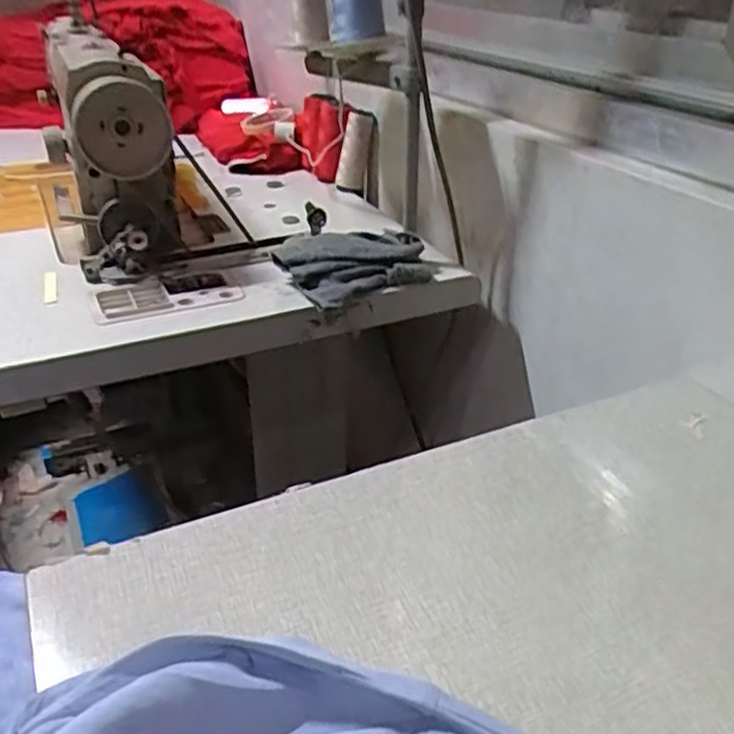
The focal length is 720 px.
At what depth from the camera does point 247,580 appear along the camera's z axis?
1.391 feet

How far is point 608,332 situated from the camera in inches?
28.26

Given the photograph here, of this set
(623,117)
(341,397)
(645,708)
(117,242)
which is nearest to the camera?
(645,708)

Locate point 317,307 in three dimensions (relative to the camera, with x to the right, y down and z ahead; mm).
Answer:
(-51, -61, 733)

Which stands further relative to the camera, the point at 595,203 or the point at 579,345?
the point at 579,345

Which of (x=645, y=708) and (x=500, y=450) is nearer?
(x=645, y=708)

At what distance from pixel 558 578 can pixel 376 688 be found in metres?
0.143

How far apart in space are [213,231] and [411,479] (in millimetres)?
531

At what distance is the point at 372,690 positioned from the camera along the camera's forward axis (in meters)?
0.344

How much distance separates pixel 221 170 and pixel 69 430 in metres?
0.837

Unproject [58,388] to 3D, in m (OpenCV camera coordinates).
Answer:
(-0.287, 0.020, 0.667)

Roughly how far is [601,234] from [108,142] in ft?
1.623

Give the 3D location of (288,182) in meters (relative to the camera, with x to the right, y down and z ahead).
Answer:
(-0.118, -0.277, 1.076)

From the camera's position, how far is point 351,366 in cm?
93.9

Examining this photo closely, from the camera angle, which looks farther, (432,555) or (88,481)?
(88,481)

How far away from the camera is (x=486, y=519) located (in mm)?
473

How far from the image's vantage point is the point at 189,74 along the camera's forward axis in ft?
4.170

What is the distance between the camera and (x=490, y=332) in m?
0.908

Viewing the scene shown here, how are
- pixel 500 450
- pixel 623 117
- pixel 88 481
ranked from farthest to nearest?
1. pixel 88 481
2. pixel 623 117
3. pixel 500 450

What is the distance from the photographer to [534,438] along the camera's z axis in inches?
21.55

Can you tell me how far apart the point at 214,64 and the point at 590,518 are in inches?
43.34

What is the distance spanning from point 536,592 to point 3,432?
1.524m

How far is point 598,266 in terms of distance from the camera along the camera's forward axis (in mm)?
719
